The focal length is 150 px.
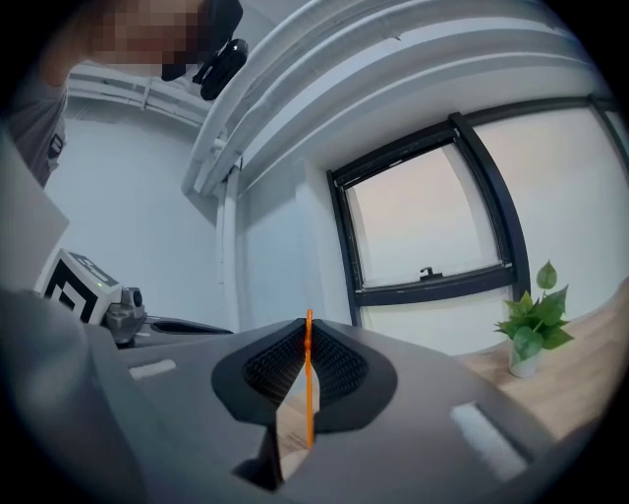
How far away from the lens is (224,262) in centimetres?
93.3

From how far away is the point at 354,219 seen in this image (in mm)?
917

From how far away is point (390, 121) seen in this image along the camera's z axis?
58.4cm

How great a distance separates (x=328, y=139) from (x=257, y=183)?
0.70 m

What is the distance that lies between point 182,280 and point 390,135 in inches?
72.49

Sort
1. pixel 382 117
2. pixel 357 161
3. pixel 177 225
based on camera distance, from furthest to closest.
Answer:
pixel 177 225 → pixel 357 161 → pixel 382 117

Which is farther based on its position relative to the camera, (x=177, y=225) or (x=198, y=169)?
(x=177, y=225)

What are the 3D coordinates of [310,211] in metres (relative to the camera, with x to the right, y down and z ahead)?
(-0.023, -0.199, 0.737)

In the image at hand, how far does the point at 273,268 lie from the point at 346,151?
34.09 inches

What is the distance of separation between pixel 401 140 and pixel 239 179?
50.68 inches

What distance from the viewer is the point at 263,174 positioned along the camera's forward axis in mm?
1096

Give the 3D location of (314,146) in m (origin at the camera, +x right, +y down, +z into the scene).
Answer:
(-0.004, -0.611, 0.769)

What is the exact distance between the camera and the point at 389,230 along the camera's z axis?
782mm

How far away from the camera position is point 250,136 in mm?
739

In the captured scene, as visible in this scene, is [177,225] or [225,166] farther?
[177,225]

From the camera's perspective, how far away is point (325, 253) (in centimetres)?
74.0

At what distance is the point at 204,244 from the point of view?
1220 mm

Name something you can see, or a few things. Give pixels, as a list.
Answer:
- stick (309,383)
